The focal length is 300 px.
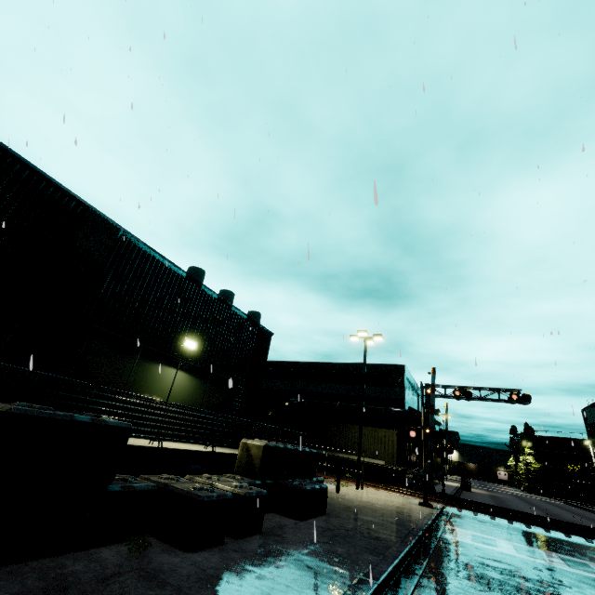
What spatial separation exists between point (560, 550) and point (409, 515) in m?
6.08

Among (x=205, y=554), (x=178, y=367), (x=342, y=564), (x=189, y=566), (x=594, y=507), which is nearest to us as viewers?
(x=189, y=566)

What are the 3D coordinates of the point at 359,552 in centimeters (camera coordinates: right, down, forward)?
(140, 577, 672)

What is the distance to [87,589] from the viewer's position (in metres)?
3.64

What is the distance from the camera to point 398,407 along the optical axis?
29438 mm

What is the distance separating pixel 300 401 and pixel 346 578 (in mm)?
28499

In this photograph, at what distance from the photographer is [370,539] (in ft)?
25.9

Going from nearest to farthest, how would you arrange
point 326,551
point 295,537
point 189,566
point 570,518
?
point 189,566 → point 326,551 → point 295,537 → point 570,518

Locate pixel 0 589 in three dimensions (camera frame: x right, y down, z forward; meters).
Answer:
(-3.36, 3.31, 3.36)

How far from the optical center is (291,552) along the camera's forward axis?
6012 mm

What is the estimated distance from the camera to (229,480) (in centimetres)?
784

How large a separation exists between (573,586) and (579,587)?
0.63ft

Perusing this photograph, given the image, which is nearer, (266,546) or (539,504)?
(266,546)

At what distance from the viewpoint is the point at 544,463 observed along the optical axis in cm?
6694

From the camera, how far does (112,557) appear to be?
14.9 feet

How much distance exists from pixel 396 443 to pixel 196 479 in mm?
21140

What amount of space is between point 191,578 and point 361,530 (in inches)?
243

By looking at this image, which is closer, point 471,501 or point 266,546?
point 266,546

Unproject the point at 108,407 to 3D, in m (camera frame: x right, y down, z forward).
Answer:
(-4.89, 2.85, 7.68)

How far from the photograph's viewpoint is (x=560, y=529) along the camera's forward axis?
15.4 meters

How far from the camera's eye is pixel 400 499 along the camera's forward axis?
55.5 feet

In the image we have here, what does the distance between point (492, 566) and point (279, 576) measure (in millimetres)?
7413

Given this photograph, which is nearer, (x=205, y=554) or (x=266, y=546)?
(x=205, y=554)
